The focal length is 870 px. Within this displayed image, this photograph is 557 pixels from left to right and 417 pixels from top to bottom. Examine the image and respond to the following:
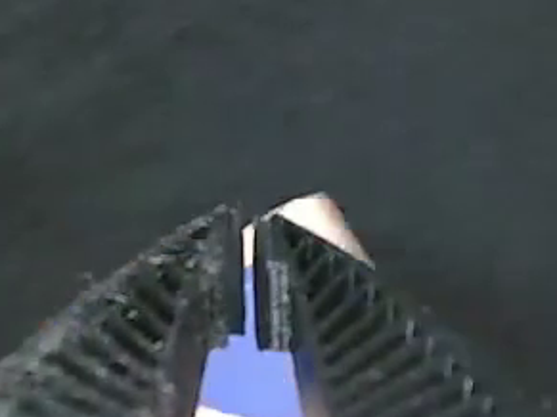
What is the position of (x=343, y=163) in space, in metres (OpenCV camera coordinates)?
(0.014, -0.010, 0.185)

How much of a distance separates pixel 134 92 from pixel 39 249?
0.037 meters

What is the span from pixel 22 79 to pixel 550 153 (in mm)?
113

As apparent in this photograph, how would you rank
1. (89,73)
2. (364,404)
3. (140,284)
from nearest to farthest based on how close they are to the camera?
(364,404), (140,284), (89,73)

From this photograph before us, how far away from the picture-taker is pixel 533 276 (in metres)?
0.192

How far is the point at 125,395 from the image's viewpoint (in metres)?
0.097

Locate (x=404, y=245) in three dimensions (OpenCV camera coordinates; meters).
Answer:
(0.027, 0.008, 0.188)

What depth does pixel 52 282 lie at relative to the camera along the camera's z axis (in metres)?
0.181

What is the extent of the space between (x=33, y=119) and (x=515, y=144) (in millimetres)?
102

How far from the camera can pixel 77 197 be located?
179 millimetres

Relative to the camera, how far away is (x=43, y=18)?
17.4cm

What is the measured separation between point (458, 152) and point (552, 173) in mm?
22

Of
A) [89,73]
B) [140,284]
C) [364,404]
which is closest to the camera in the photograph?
[364,404]

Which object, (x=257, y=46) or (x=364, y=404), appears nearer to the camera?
(x=364, y=404)

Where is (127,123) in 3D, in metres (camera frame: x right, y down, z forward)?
(-0.031, -0.017, 0.178)

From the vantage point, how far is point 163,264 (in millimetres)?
122

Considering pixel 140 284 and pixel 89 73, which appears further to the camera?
pixel 89 73

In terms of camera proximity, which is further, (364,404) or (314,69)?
(314,69)

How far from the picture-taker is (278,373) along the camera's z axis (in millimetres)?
182

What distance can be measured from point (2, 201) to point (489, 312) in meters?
0.105

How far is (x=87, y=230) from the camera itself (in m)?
0.180

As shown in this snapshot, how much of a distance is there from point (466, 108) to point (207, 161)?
0.057m

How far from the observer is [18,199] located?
0.177 m
